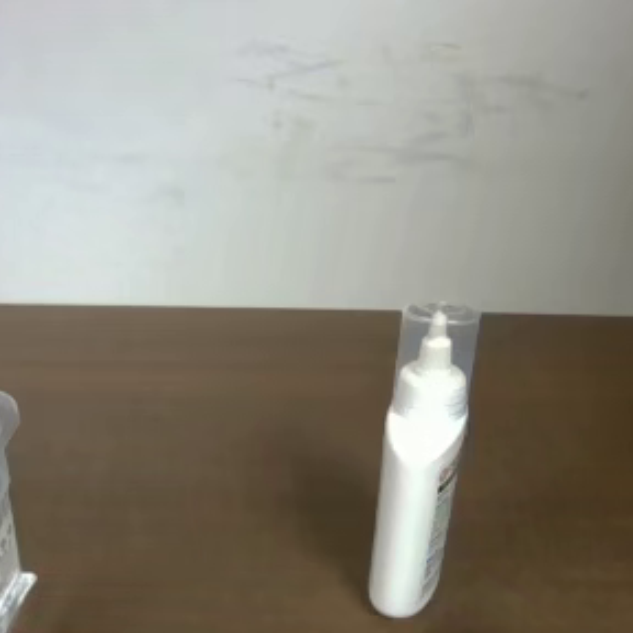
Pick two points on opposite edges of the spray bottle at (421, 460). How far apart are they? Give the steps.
Actual size ~ 3.1 cm
Edges: (384, 455), (458, 466)
Apparent size = sqrt((458 - 384)**2 + (466 - 455)**2) = 75 px
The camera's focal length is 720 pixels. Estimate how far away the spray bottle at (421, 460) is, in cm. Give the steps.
Distance from the camera = focal length * actual size / apparent size = 720 * 3.1 / 75 = 29.8 cm
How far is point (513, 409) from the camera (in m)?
0.488
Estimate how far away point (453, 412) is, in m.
0.281
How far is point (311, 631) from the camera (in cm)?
31.4
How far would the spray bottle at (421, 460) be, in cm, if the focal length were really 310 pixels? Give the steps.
Distance from the camera = focal length * actual size / apparent size = 310 * 3.1 / 75 = 12.8 cm
